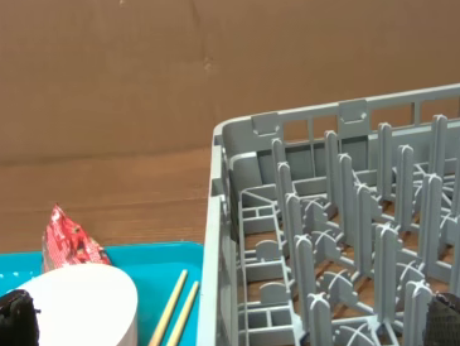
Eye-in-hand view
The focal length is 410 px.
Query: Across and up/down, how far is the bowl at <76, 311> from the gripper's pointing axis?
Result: Left: 12.6 centimetres and down: 17.6 centimetres.
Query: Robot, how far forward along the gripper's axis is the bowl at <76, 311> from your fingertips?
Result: Roughly 17.9 centimetres.
